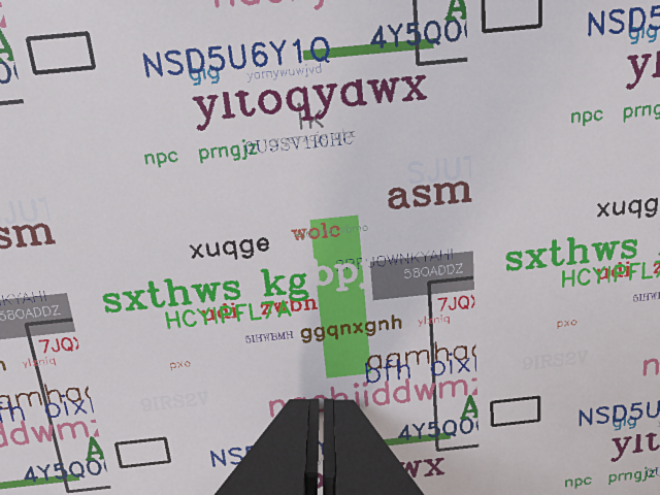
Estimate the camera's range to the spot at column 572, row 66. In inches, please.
It's 3.6 in away.

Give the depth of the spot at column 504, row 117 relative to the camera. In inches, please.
That's 3.7 in.

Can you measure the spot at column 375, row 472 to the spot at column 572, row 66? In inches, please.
Just about 3.1 in.

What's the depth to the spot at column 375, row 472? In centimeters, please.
7.6 cm or so.

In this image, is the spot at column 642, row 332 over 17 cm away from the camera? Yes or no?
No

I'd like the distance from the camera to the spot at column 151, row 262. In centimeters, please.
The camera is 9.6 cm from the spot at column 151, row 262.

